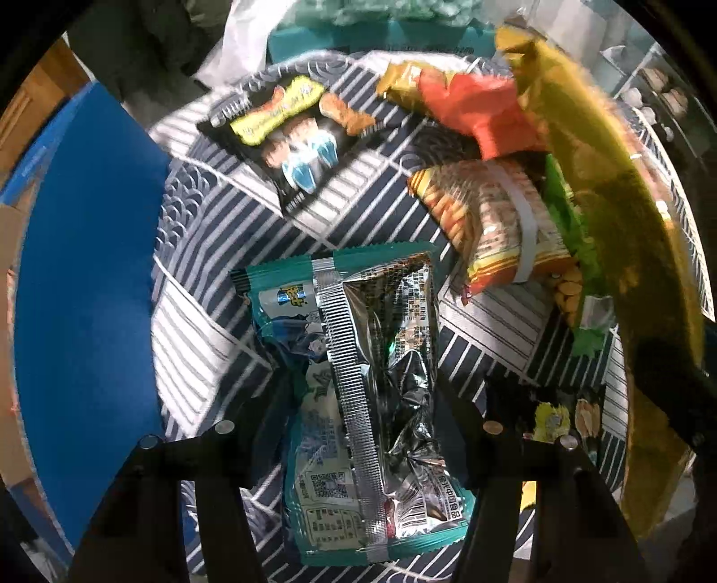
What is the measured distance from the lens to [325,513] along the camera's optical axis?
0.292ft

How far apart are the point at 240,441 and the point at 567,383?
166mm

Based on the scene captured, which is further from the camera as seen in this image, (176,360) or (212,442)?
(176,360)

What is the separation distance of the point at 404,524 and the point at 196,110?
0.277 meters

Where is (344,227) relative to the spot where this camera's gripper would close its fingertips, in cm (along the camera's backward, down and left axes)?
(-0.5, -7.2, 0.6)

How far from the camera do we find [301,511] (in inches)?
3.51

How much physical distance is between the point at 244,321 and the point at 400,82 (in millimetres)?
160

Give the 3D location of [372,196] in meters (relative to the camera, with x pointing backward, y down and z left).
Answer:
(-0.139, -0.056, -0.008)

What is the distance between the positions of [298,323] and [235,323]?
0.036 m

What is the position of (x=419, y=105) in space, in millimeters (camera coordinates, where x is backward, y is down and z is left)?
(-133, -119, -38)

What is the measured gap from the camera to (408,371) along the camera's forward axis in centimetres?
10.6

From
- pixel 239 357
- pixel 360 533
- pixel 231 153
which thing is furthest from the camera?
pixel 231 153

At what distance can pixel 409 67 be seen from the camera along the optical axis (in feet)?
0.392

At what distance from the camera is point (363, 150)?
14.2cm

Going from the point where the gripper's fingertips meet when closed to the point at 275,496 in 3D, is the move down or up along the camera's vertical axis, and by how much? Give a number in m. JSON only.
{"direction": "down", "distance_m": 0.061}

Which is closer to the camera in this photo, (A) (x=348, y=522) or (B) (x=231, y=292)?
(A) (x=348, y=522)

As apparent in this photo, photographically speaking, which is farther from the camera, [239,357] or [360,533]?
[239,357]

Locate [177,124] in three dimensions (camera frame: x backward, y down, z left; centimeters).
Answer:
(-14.0, -13.2, 13.4)

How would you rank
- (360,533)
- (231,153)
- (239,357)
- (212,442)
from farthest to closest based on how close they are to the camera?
(231,153), (239,357), (360,533), (212,442)

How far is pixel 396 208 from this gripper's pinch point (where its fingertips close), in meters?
0.086

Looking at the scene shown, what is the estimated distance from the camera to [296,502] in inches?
3.57

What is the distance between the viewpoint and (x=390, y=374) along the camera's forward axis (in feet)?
0.346

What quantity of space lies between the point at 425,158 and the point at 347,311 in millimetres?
105

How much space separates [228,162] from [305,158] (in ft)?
0.159

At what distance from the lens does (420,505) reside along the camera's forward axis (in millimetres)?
87

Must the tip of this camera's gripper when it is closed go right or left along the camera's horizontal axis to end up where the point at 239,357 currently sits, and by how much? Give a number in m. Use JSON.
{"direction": "left", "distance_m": 0.055}

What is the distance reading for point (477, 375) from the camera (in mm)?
124
